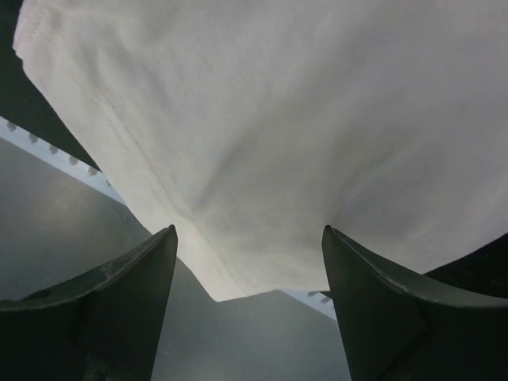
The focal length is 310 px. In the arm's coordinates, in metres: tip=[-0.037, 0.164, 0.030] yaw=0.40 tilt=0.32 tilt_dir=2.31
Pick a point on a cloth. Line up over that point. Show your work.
Cloth: pixel (251, 125)
Going straight down, the gripper lands at: (252, 214)
Offset right in the image ≈ 0.000 m
Offset up in the image ≈ 0.048 m
Image right, in the arm's axes = (cos(yaw), sin(yaw)) = (cos(0.40), sin(0.40)) = (0.921, 0.389)
Image up, in the arm's axes = (-sin(yaw), cos(yaw)) = (-0.389, 0.921)
Move = offset right × image right + offset up × image up = 0.000 × (0.921, 0.389) + 0.048 × (-0.389, 0.921) = (-0.019, 0.044) m
Target = tip + move = (-0.037, 0.164) + (-0.019, 0.044) = (-0.056, 0.208) m
Length of the move = √((-0.019)² + 0.044²) = 0.048 m
Lined up before the move (within 0.02 m)? 0.048 ≥ 0.02, so no
